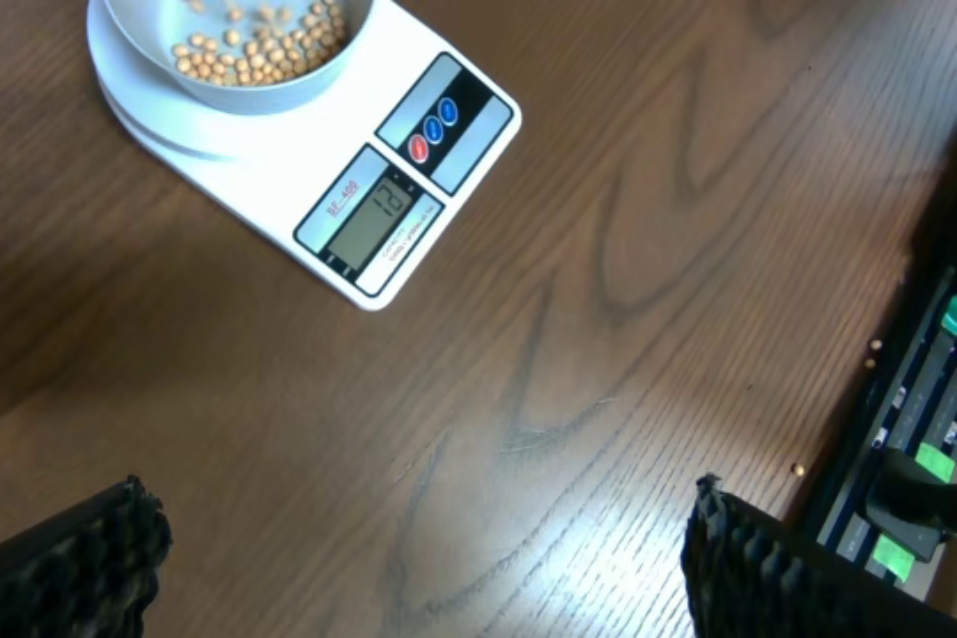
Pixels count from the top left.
tcp to the display at (380, 211) along the approach axis, how far
(A) 23.5cm
(B) 47.0cm
(C) 93.9cm

A

Along the approach vector, what's the offset from the TCP to the scale at (348, 174)?
(A) 52.2cm
(B) 5.1cm
(C) 24.1cm
(D) 11.1cm

C

sideways + vertical offset from gripper axis to the scale at (348, 174)
(A) 4.4cm to the left, then 0.6cm up
(B) 4.4cm to the right, then 0.6cm up

A

